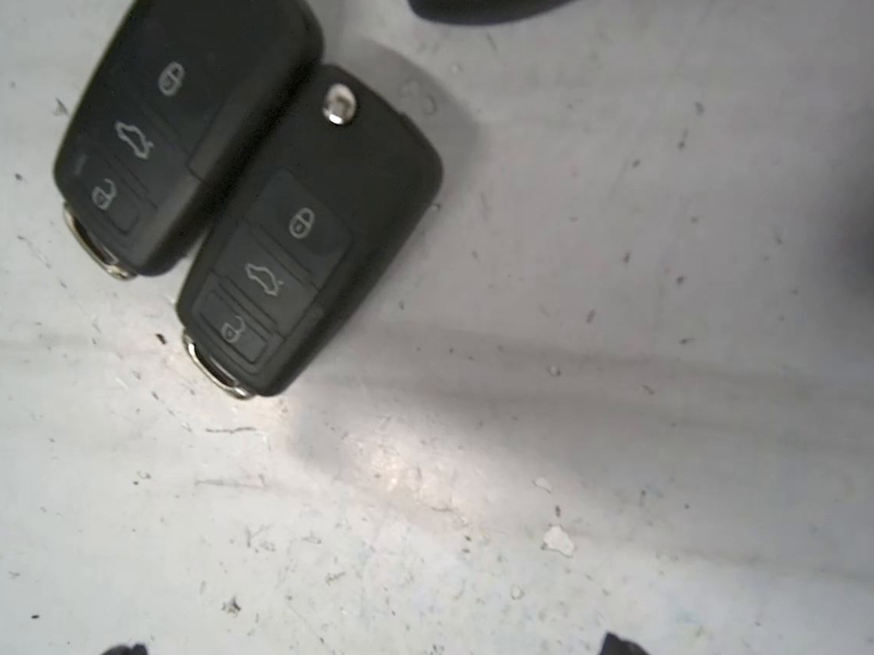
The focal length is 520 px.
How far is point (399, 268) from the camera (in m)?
0.12
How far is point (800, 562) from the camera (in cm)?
12.4
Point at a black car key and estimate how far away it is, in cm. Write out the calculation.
Position in the image: (214, 48)
Endpoints: (105, 55), (248, 153)
Size in the image = sqrt((248 - 105)^2 + (153 - 55)^2) = 173 px
True size: about 3.3 cm
Distance from the camera = focal length * true size / size in the image = 520 * 3.3 / 173 = 9.9 cm
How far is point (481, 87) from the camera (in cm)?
10.8
